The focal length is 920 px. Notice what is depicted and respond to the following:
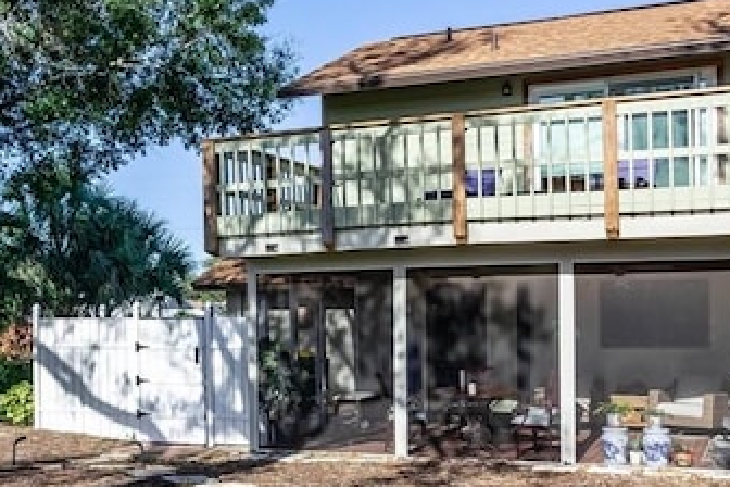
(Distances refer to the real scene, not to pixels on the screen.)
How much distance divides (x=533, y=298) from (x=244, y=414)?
20.6 ft

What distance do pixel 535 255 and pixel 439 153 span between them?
62.7 inches

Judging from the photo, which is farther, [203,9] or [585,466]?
[203,9]

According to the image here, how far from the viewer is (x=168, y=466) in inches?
413

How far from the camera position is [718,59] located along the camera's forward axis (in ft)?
37.9

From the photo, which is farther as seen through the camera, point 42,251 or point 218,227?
point 42,251

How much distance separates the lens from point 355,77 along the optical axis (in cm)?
1274

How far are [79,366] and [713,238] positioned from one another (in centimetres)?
876

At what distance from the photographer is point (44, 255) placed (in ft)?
58.3

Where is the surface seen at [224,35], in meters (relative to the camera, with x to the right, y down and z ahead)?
(-2.34, -3.44, 15.40)

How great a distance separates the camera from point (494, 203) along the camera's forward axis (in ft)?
33.5

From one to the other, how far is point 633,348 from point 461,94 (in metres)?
6.58

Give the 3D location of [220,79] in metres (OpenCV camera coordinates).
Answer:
(-2.52, -2.83, 15.99)

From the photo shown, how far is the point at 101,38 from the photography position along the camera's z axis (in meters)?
14.5

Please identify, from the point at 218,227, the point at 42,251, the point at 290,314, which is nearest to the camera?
the point at 218,227

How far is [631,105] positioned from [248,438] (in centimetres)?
615

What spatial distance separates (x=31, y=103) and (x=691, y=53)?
379 inches

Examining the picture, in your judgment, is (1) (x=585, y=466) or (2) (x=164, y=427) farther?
(2) (x=164, y=427)

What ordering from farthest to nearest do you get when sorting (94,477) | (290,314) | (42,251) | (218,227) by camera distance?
(42,251) → (290,314) → (218,227) → (94,477)

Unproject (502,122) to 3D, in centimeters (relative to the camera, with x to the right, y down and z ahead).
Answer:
(151, -131, 1031)

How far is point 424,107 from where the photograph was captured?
42.0 ft

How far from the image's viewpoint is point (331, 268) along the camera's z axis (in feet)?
37.7

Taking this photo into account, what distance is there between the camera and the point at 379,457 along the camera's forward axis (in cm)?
1107
